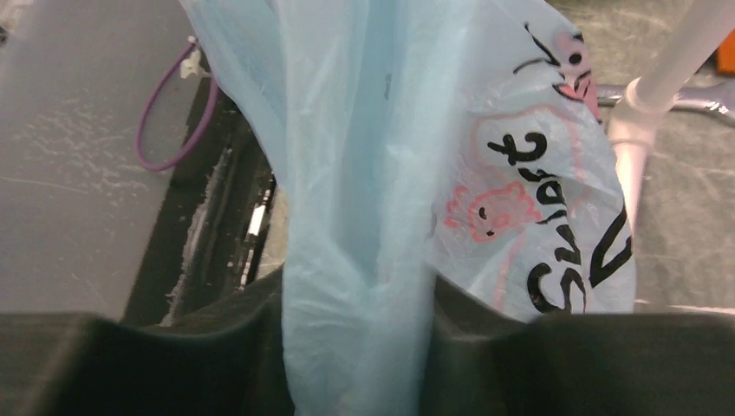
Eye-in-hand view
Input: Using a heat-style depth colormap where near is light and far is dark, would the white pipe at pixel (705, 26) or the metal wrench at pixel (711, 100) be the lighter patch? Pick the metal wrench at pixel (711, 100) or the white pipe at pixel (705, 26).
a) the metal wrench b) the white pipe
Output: b)
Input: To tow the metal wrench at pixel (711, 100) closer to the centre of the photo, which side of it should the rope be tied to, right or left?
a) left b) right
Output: a)
